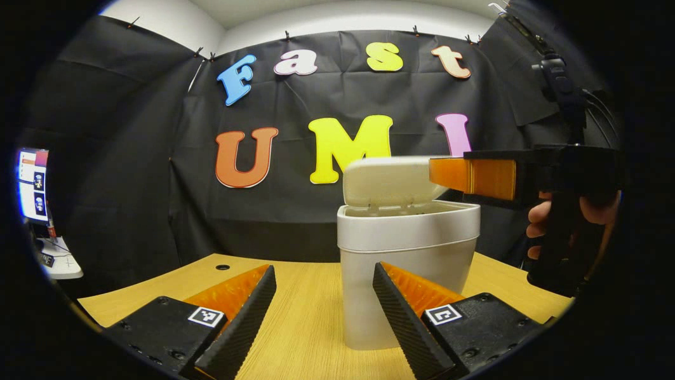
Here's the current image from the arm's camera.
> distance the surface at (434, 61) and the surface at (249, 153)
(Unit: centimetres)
102.1 centimetres
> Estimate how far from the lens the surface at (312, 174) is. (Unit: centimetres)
73.8 centimetres
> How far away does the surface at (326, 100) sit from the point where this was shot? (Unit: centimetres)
77.3 centimetres
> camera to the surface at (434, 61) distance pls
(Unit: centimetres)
74.4 centimetres
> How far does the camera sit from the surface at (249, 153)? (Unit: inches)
29.6 inches
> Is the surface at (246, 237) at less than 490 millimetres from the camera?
no
